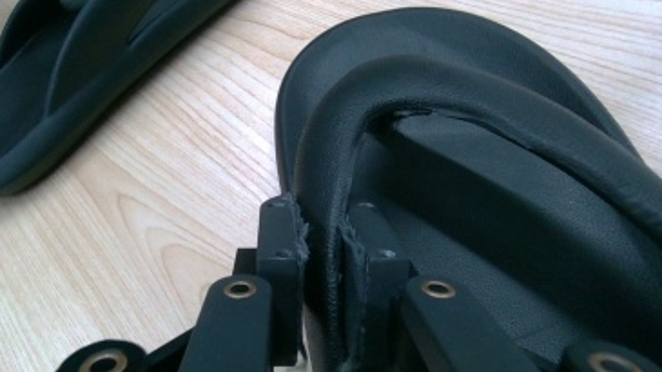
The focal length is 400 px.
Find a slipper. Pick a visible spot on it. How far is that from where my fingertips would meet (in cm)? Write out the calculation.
Where the fingertips would meet: at (315, 229), depth ≈ 11.2 cm
Slipper: at (465, 173), depth ≈ 12.4 cm
Ahead = object depth - fingertip depth = 12.4 - 11.2 = 1.2 cm
Right of the fingertips ≈ 4.9 cm
Down from the fingertips ≈ -1.7 cm
Total distance = √(ahead² + right² + down²) = √(1.2² + 4.9² + (-1.7)²) = 5.3 cm
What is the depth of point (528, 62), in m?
0.15
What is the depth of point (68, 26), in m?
0.25
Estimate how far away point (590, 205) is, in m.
0.10
